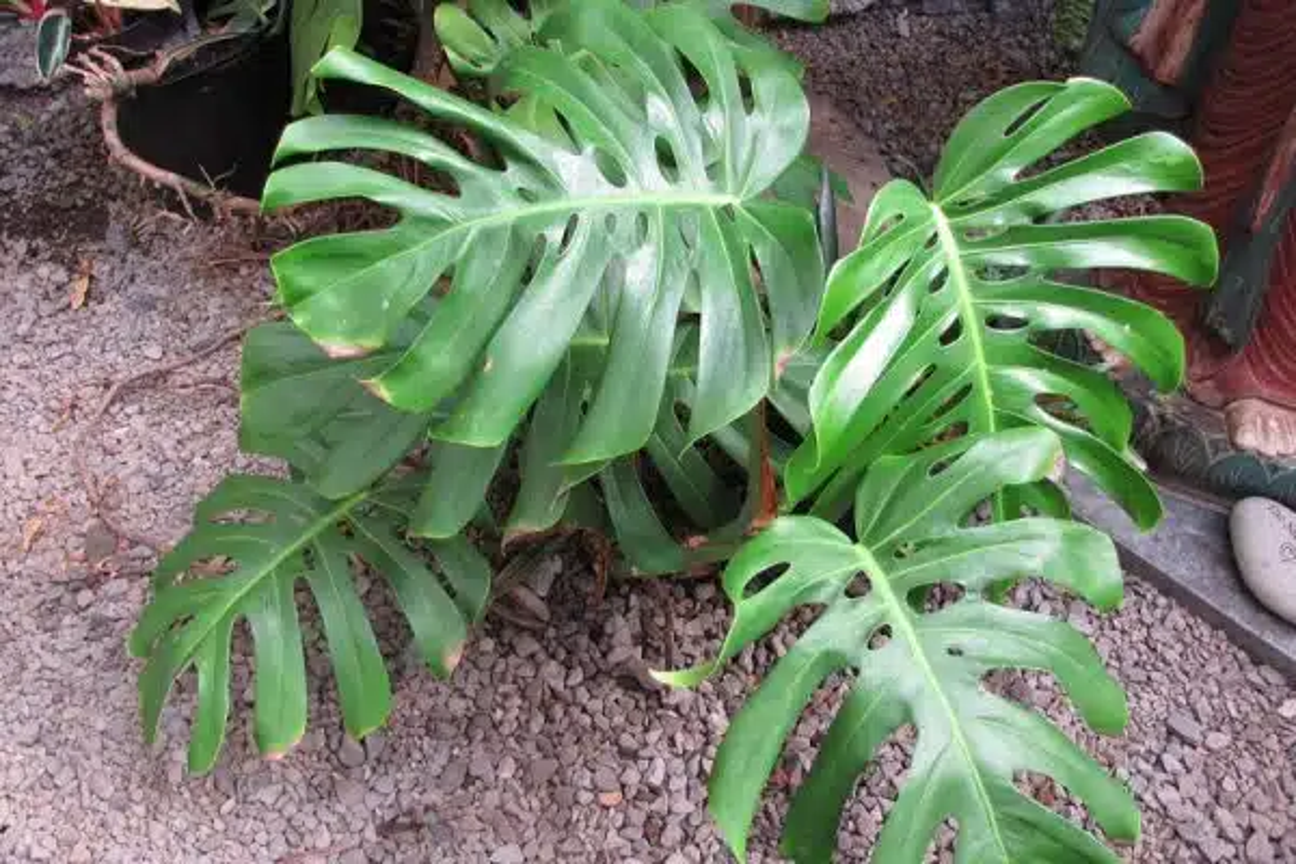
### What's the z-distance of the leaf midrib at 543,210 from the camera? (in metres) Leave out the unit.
1.667

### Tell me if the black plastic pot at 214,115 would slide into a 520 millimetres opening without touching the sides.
Yes

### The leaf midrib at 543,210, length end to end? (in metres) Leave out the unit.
0.410

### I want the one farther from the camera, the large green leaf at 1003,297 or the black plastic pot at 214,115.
black plastic pot

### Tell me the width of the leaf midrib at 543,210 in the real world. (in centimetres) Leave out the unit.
1.2

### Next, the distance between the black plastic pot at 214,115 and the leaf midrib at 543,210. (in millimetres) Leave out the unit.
1131

